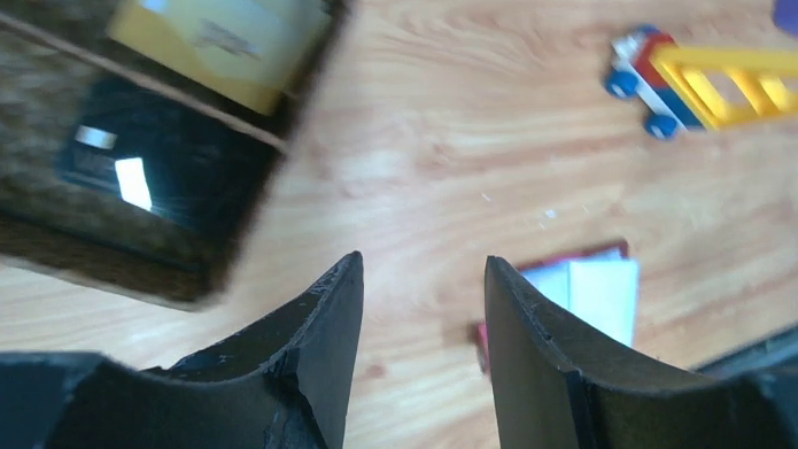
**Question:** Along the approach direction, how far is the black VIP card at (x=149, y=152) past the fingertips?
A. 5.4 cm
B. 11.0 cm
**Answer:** B

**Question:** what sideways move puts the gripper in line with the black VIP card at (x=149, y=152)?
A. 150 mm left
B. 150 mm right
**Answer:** A

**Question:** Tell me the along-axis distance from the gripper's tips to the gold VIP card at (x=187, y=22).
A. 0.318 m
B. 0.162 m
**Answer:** B

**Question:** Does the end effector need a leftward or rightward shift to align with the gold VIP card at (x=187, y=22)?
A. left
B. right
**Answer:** A

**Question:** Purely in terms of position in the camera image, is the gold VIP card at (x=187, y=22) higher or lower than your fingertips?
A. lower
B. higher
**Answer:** B

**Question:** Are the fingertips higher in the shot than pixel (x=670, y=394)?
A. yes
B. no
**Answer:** A

